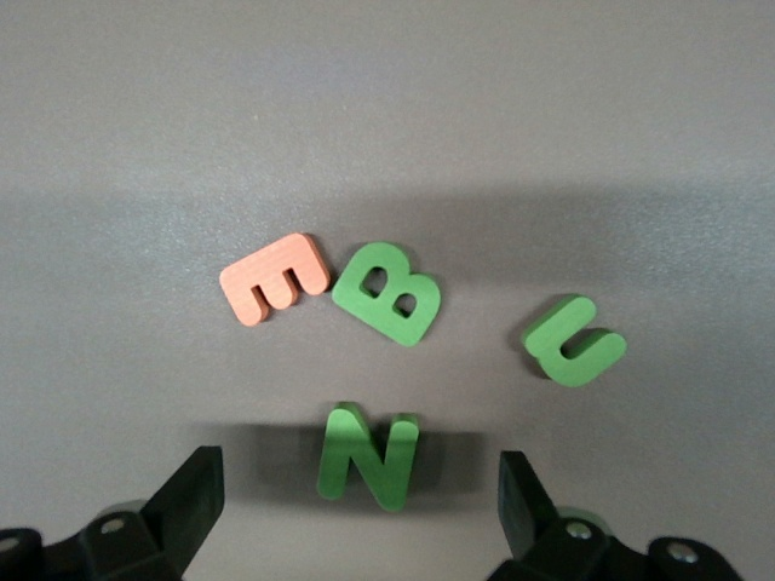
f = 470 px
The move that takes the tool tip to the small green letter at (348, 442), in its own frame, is 0.4 centimeters to the left, 1.6 centimeters up and 1.1 centimeters back.
